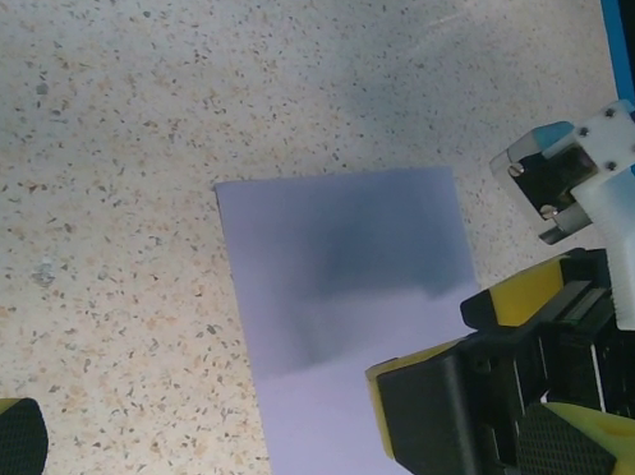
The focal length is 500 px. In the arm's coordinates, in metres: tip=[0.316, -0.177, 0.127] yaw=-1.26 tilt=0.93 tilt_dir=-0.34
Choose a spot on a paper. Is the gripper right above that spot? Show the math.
Paper: at (351, 266)
Spot straight below the gripper: (84, 388)
Gap right in the picture: about 0.139 m
Gap up in the picture: about 0.061 m
Picture right, in the arm's axes = (cos(yaw), sin(yaw)) = (cos(-1.26), sin(-1.26)) = (0.306, -0.952)
Picture up, in the arm's axes = (-sin(yaw), cos(yaw)) = (0.952, 0.306)
Move = gap right * picture right + gap up * picture up = 0.139 * (0.306, -0.952) + 0.061 * (0.952, 0.306) = (0.101, -0.114) m
New position = tip + move = (0.316, -0.177) + (0.101, -0.114) = (0.417, -0.291) m
Distance to move = sqrt(0.101^2 + (-0.114)^2) = 0.152 m
Lined up (within 0.02 m)? 0.152 >= 0.02, so no
